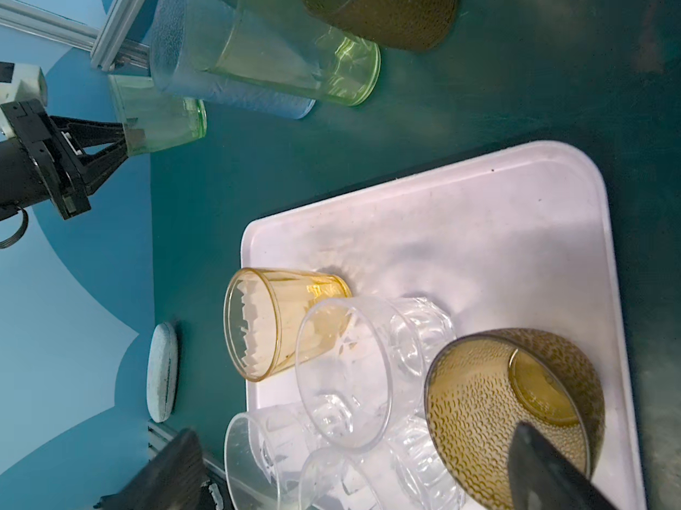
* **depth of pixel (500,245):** 23.8 centimetres.
